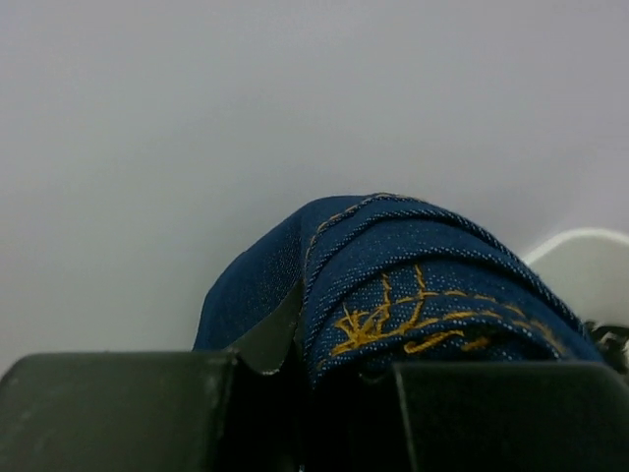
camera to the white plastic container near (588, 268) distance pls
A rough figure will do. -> 42 cm
